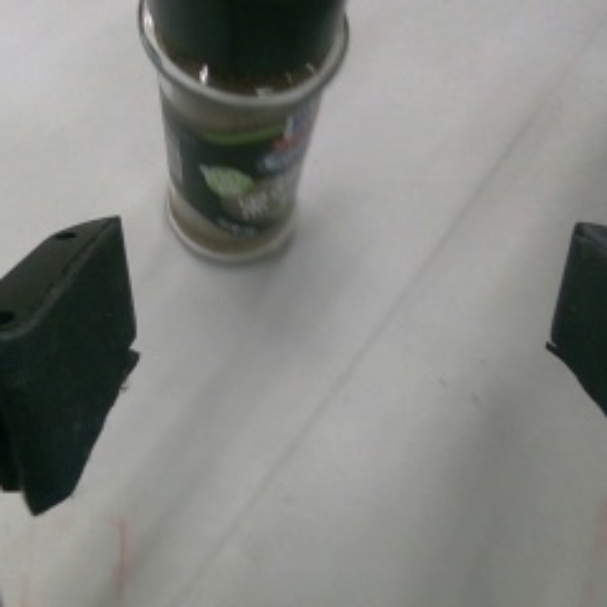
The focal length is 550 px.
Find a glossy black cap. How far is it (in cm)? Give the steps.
Location: (249, 36)
Opposite edges: (160, 37), (335, 37)
Size in the image = 335 - 160 = 175 px
Physical size: about 3.3 cm
Distance from the camera = focal length * physical size / size in the image = 550 * 3.3 / 175 = 10.4 cm
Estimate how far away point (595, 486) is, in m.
0.17
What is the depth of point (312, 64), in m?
0.10
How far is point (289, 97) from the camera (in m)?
0.11
